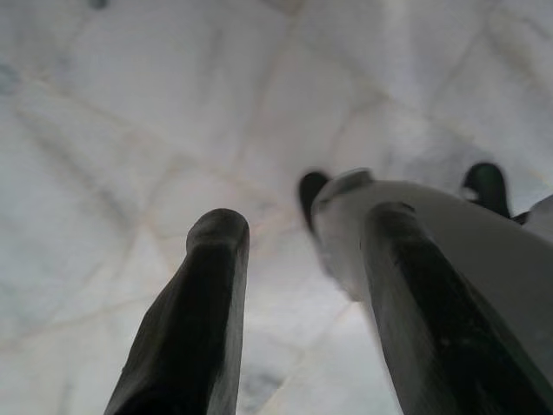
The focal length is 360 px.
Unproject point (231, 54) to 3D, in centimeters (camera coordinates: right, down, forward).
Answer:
(-7.2, -24.7, 57.1)

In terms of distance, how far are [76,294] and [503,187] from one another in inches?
30.11

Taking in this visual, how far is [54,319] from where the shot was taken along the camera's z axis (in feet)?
2.149

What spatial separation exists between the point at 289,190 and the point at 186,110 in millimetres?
217

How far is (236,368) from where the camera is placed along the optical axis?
0.075 metres

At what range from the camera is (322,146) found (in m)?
0.586

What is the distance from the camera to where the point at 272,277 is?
0.623 meters

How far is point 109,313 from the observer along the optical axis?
2.124 feet

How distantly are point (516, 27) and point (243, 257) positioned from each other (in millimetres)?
660

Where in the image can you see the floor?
(129, 103)

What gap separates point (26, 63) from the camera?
59.2 centimetres

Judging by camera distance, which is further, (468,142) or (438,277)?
(468,142)

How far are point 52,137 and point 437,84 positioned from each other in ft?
2.125

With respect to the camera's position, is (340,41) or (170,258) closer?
(340,41)

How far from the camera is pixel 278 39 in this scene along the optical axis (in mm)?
564

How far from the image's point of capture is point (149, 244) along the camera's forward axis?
0.624m

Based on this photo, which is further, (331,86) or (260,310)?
(260,310)

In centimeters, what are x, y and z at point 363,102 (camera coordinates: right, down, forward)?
(14.0, -17.0, 57.1)
